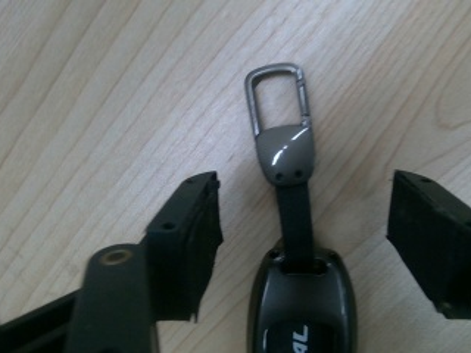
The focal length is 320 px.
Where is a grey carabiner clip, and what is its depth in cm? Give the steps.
Location: (284, 143)
Endpoints: (271, 64), (291, 185)
Apparent size = √((291 − 271)² + (185 − 64)²) = 123 px
True size ≈ 4.3 cm
Distance = focal length × true size / apparent size = 320 × 4.3 / 123 = 11.2 cm
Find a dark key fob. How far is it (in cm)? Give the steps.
Location: (303, 311)
Endpoints: (250, 300), (353, 300)
Apparent size = 353 − 250 = 103 px
True size ≈ 3.7 cm
Distance = focal length × true size / apparent size = 320 × 3.7 / 103 = 11.5 cm
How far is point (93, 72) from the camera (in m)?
0.120
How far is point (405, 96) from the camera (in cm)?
11.4
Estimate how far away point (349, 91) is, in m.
0.115
